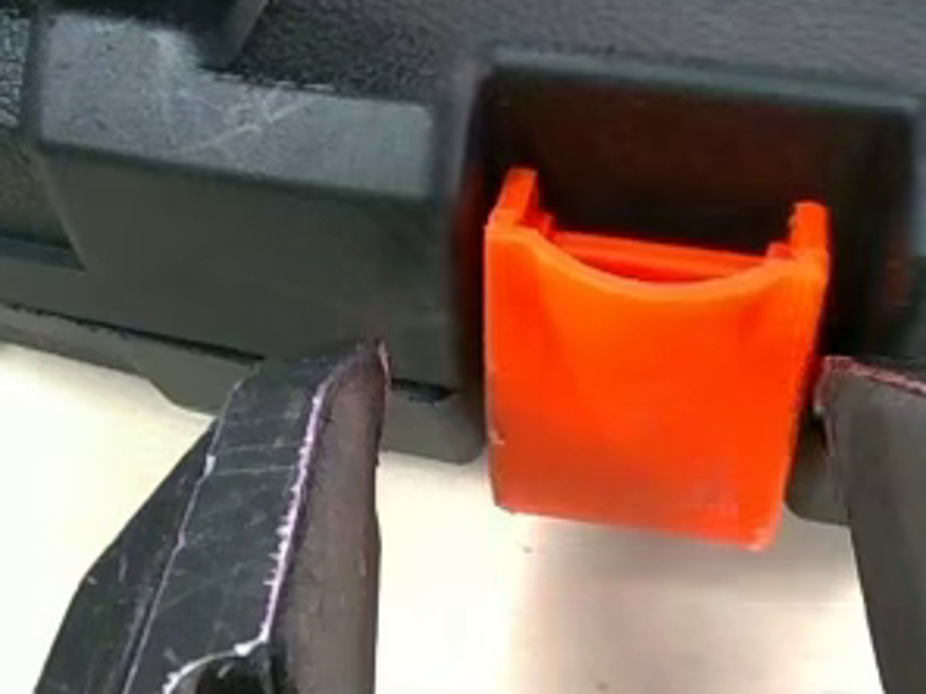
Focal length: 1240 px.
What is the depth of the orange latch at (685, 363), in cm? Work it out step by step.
True size ≈ 2.8 cm
Edge pixels: (485, 340), (805, 377)
Size in the image = √((805 − 485)² + (377 − 340)²) = 322 px
Depth = focal length × true size / size in the image = 1240 × 2.8 / 322 = 10.8 cm
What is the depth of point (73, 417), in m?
0.158
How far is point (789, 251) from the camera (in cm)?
10.5
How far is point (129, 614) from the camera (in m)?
0.065
